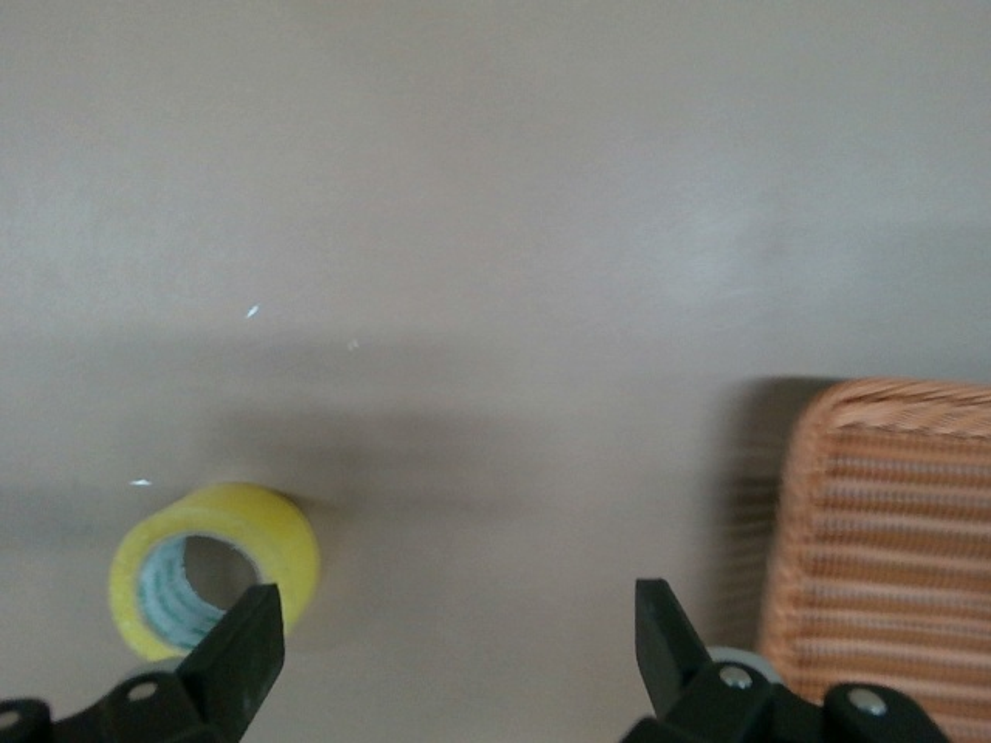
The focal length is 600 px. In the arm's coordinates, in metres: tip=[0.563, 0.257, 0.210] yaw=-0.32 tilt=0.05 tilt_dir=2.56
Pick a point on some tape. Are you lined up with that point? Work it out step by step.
Tape: at (160, 612)
Where the gripper would land: (495, 435)
Gap right in the image ≈ -0.194 m
Gap up in the image ≈ -0.094 m
Image right, in the arm's axes = (cos(yaw), sin(yaw)) = (cos(-0.32), sin(-0.32)) = (0.949, -0.315)
Image up, in the arm's axes = (-sin(yaw), cos(yaw)) = (0.315, 0.949)
Move = gap right * image right + gap up * image up = -0.194 * (0.949, -0.315) + (-0.094) * (0.315, 0.949) = (-0.214, -0.028) m
New position = tip + move = (0.563, 0.257) + (-0.214, -0.028) = (0.349, 0.229) m
Distance to move = sqrt((-0.214)^2 + (-0.028)^2) = 0.216 m
Lined up (within 0.02 m)? 0.216 >= 0.02, so no
